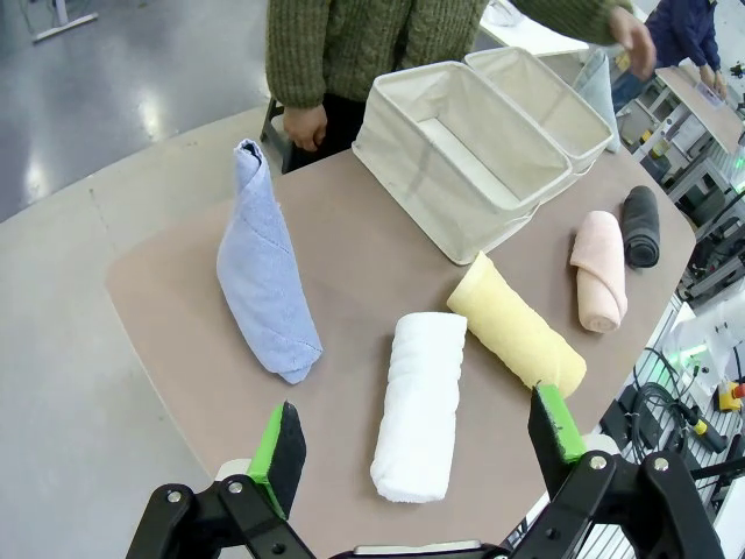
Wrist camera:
Question: Going by the picture, should the yellow roll be shifted right or left to make it more off-centre?
Answer: Right.

Question: To look directly at the yellow roll, should a person sharing the camera's viewpoint turn left or right?
Answer: Right.

